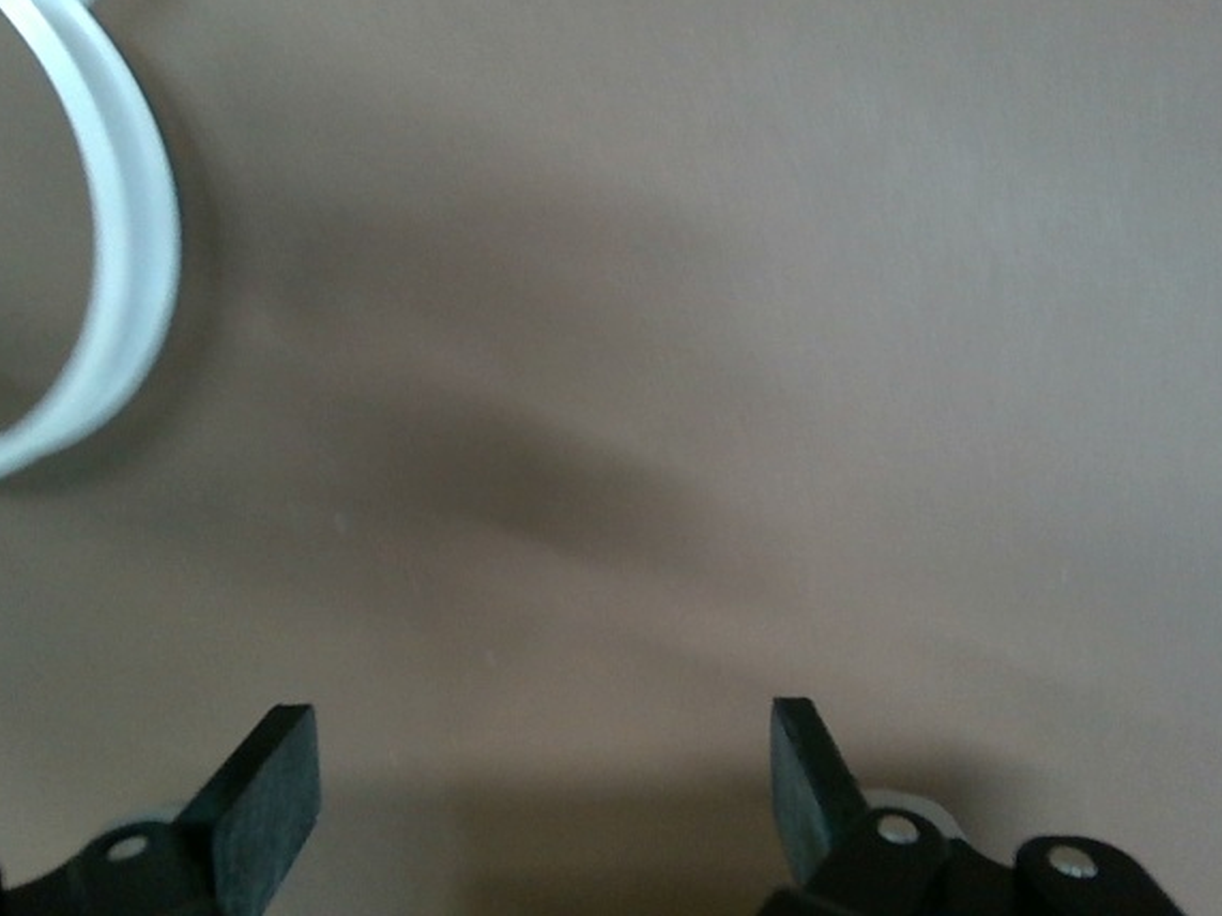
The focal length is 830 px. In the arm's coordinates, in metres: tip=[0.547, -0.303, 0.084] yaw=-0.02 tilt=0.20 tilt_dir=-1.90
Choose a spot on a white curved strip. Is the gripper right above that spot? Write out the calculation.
White curved strip: pixel (110, 272)
Spot straight below the gripper: (583, 536)
Offset right in the image ≈ -0.120 m
Offset up in the image ≈ 0.083 m
Image right, in the arm's axes = (cos(yaw), sin(yaw)) = (cos(-0.02), sin(-0.02)) = (1.000, -0.020)
Image up, in the arm's axes = (-sin(yaw), cos(yaw)) = (0.020, 1.000)
Move = offset right · image right + offset up · image up = -0.120 · (1.000, -0.020) + 0.083 · (0.020, 1.000) = (-0.118, 0.085) m
Target = tip + move = (0.547, -0.303) + (-0.118, 0.085) = (0.429, -0.218) m
Distance to move = √((-0.118)² + 0.085²) = 0.145 m
Lined up (within 0.02 m)? 0.145 ≥ 0.02, so no
